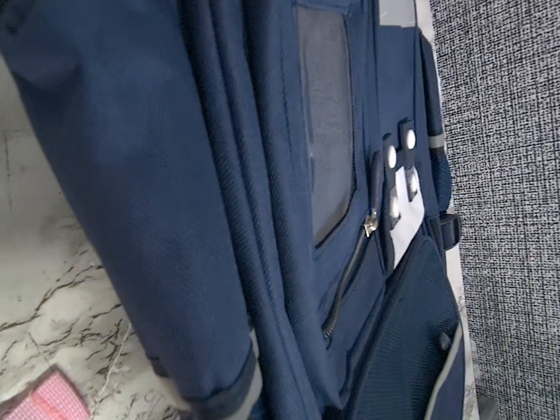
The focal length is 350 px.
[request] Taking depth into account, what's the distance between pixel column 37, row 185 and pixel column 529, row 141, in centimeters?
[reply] 56.2 centimeters
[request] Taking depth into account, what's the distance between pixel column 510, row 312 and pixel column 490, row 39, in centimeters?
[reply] 34.8 centimeters
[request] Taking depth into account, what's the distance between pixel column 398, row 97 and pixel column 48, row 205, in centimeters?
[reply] 25.3 centimeters
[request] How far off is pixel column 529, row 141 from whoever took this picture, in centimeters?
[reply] 51.4 centimeters
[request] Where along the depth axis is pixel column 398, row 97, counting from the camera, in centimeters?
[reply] 29.1 centimeters
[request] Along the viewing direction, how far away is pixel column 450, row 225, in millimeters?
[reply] 401 millimeters
